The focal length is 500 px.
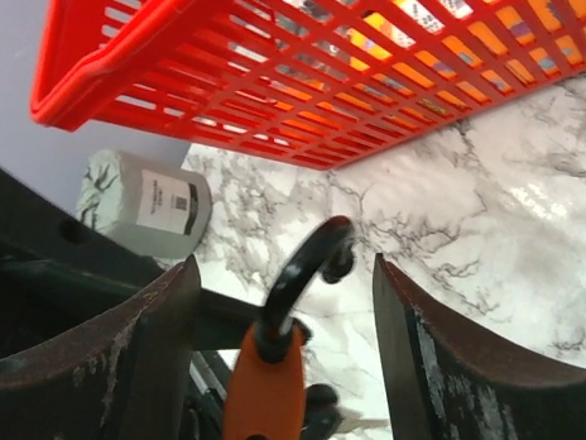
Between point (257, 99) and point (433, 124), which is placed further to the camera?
point (433, 124)

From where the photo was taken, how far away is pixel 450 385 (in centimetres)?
7.3

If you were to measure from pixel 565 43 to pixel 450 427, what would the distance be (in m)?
0.265

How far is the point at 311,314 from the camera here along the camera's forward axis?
0.427m

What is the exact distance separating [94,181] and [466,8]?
417 millimetres

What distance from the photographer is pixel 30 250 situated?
141 millimetres

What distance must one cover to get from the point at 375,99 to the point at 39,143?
1.408ft

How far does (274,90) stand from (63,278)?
18.4 centimetres

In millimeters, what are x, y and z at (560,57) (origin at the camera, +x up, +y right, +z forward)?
(93, 153, 276)

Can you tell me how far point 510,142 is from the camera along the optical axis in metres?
0.330

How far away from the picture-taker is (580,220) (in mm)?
288

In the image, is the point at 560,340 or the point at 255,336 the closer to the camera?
the point at 255,336

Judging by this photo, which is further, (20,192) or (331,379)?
(331,379)

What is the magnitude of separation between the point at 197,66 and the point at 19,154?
402 mm

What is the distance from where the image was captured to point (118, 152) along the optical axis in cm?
52.2

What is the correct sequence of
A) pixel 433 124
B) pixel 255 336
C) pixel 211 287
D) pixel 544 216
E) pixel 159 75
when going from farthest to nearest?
pixel 211 287 → pixel 433 124 → pixel 544 216 → pixel 159 75 → pixel 255 336

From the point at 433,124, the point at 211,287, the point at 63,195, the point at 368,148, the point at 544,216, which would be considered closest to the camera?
the point at 544,216

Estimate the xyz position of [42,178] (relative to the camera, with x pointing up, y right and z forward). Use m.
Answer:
(0.049, -0.297, 0.590)

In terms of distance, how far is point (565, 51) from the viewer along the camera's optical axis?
10.77 inches

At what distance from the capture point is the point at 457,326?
0.094m

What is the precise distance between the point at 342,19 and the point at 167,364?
0.179 m

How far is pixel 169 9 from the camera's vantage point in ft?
0.621

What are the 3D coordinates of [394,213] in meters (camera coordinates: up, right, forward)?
(0.006, 0.080, 0.387)
